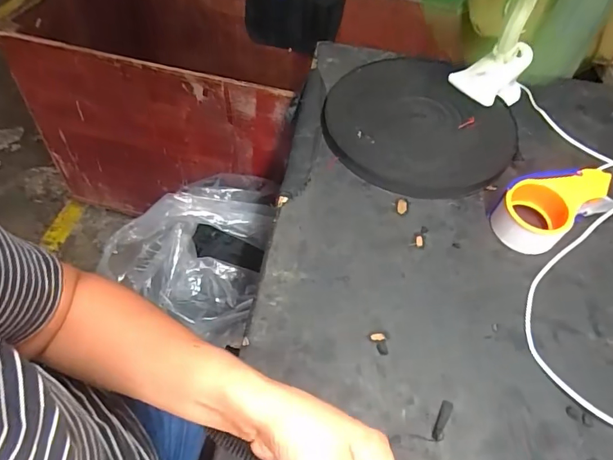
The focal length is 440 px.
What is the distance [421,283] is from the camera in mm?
516

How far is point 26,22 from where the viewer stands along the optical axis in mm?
1087

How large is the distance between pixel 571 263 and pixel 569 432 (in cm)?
20.9

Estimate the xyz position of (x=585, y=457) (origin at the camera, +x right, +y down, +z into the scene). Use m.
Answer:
(0.258, 0.210, 0.415)

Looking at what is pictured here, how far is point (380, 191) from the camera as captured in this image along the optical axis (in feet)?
1.957

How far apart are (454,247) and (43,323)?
17.39 inches

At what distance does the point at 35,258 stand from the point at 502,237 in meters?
0.500

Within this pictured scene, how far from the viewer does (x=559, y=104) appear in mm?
748

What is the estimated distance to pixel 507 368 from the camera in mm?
460

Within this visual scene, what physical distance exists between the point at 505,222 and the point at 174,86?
0.786m

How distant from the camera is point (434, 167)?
2.012ft

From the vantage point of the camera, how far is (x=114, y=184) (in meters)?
1.356

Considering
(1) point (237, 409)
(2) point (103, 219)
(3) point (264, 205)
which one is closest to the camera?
(1) point (237, 409)

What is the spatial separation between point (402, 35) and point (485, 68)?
2.495 feet

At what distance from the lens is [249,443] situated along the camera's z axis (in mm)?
302

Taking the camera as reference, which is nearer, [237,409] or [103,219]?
[237,409]

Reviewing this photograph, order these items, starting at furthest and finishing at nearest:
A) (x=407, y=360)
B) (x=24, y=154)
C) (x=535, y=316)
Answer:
1. (x=24, y=154)
2. (x=535, y=316)
3. (x=407, y=360)

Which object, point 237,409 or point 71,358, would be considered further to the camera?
point 71,358

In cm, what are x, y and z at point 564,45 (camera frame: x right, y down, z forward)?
(62.9, -44.9, 106.6)

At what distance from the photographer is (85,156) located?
129.3cm

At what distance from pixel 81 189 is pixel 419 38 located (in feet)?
3.864

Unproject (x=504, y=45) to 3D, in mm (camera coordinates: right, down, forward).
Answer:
(303, -283, 671)
